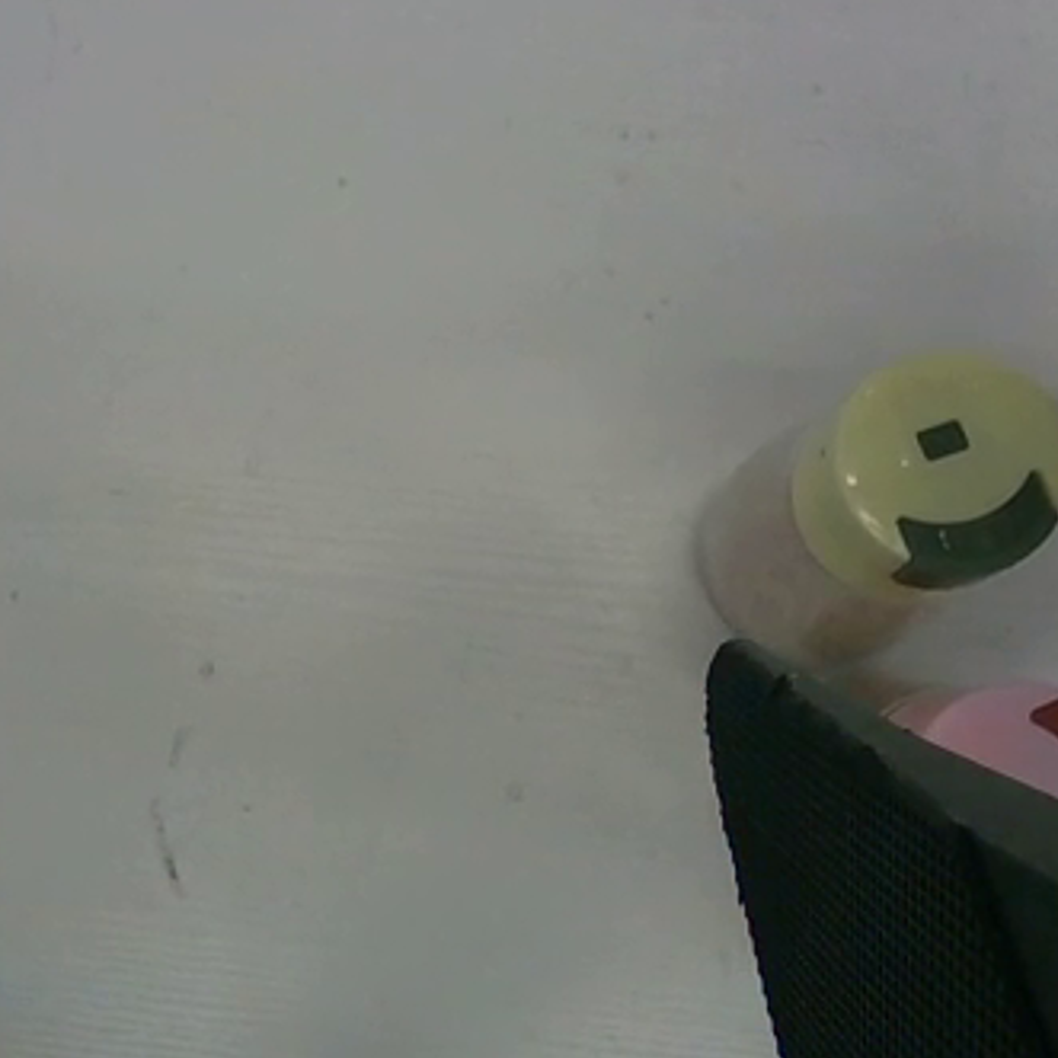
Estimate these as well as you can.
Set the gripper width for the pale-yellow-capped jar: how wide is it?
Answer: 4.2 centimetres
What distance separates the pale-yellow-capped jar from the camera?
Answer: 24.6 centimetres
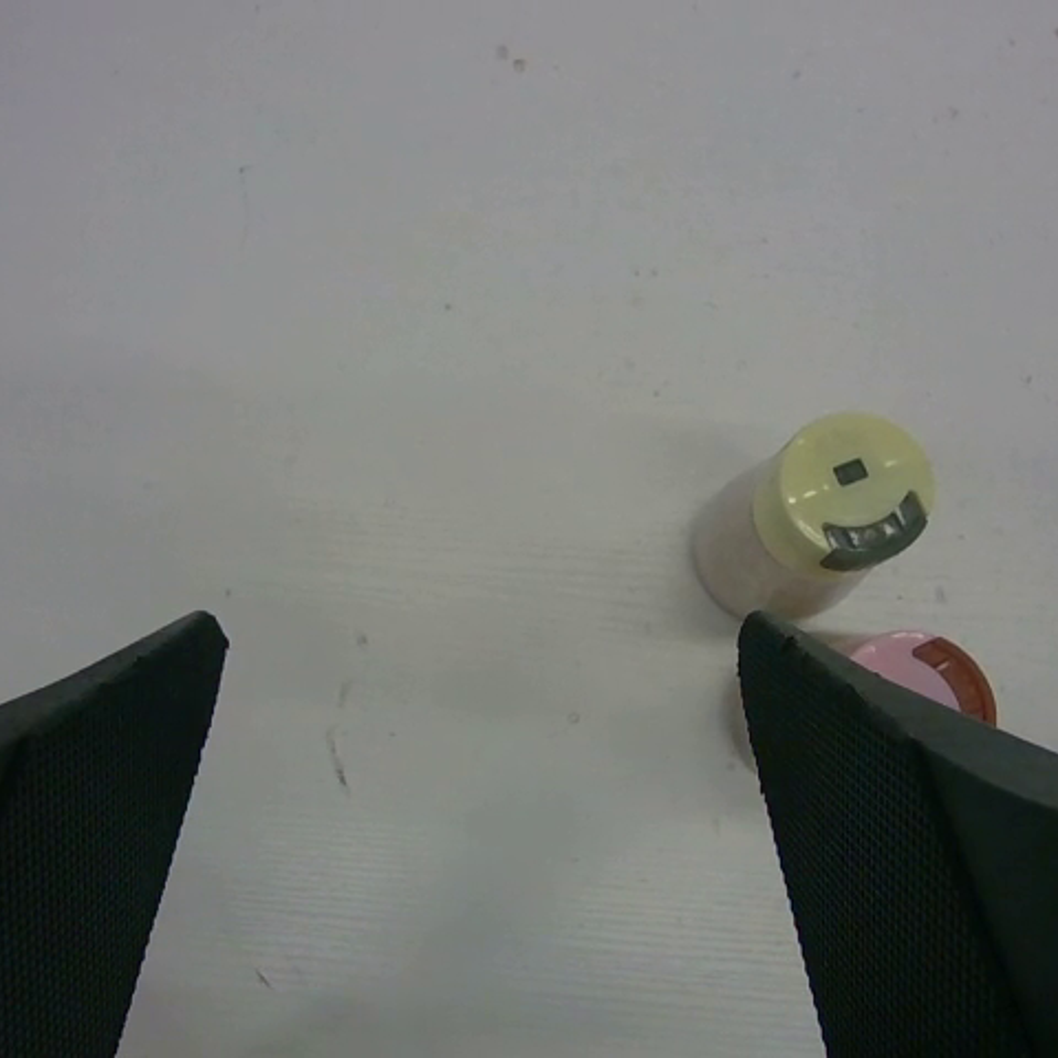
Set the gripper width for the yellow cap: how wide is it?
Answer: 5.3 centimetres
What distance separates the yellow cap from the camera?
Answer: 25.6 centimetres
